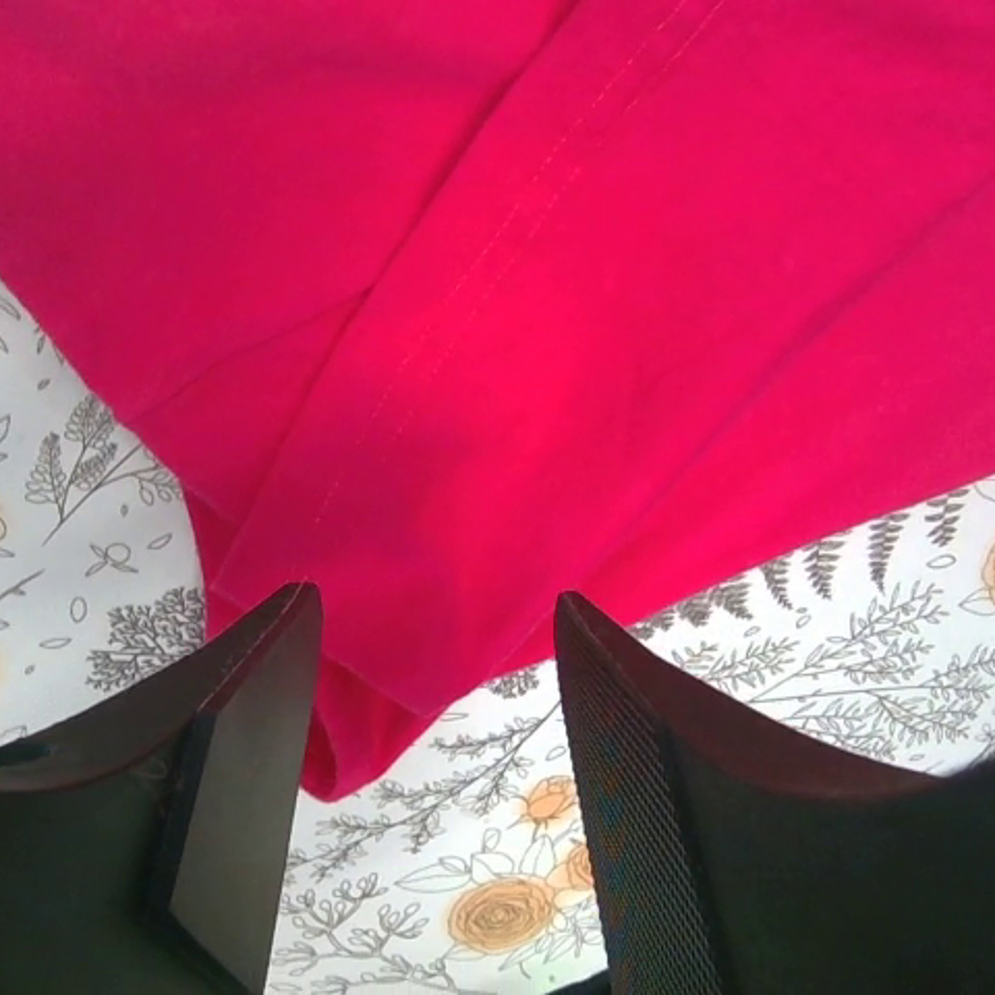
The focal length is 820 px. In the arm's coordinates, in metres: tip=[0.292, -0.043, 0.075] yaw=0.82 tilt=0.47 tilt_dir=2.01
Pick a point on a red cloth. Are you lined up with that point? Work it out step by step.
Red cloth: pixel (492, 305)
Where the gripper would land: (396, 497)
Gap right in the picture ≈ 0.021 m
Gap up in the picture ≈ 0.045 m
Picture right, in the arm's axes = (cos(yaw), sin(yaw)) = (cos(0.82), sin(0.82)) = (0.682, 0.731)
Picture up, in the arm's axes = (-sin(yaw), cos(yaw)) = (-0.731, 0.682)
Move = gap right · picture right + gap up · picture up = 0.021 · (0.682, 0.731) + 0.045 · (-0.731, 0.682) = (-0.019, 0.046) m
New position = tip + move = (0.292, -0.043) + (-0.019, 0.046) = (0.273, 0.003) m
Length of the move = √((-0.019)² + 0.046²) = 0.050 m
Lined up (within 0.02 m)? 0.050 ≥ 0.02, so no
